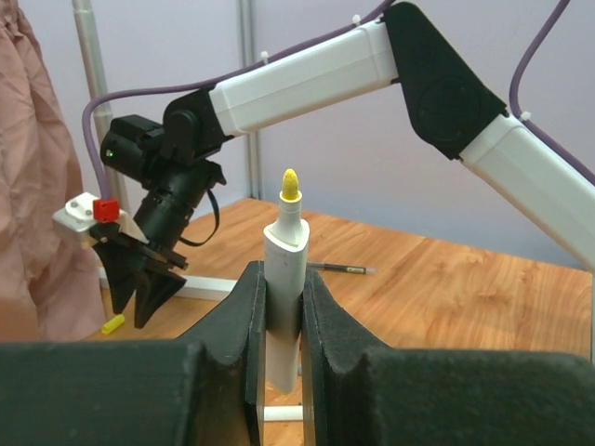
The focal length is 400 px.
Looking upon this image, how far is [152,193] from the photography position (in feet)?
1.470

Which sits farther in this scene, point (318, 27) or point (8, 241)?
point (318, 27)

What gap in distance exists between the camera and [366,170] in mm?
861

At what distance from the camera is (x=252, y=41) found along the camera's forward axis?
91.8cm

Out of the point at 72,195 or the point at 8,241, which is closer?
the point at 8,241

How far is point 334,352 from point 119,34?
760 millimetres

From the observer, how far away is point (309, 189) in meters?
0.960

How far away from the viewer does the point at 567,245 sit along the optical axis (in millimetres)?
364

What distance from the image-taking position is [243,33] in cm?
90.8

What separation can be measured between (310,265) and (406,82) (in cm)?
37.6

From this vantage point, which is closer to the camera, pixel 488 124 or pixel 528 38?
pixel 488 124

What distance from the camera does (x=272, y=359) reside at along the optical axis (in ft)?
0.415

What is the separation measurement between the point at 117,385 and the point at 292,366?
0.104 meters

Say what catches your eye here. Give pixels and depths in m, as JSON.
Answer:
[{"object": "yellow pen cap", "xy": [113, 323], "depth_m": 0.507}, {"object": "white pen", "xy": [286, 264], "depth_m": 0.108}, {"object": "dark pen", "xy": [342, 268], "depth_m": 0.642}]

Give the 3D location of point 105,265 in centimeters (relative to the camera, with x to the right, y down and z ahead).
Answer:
(-21.0, 4.6, 43.1)

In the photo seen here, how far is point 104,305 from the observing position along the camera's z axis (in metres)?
0.558

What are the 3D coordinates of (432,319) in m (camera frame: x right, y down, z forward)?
(0.176, 0.125, 0.523)

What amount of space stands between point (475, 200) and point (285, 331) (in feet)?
2.371
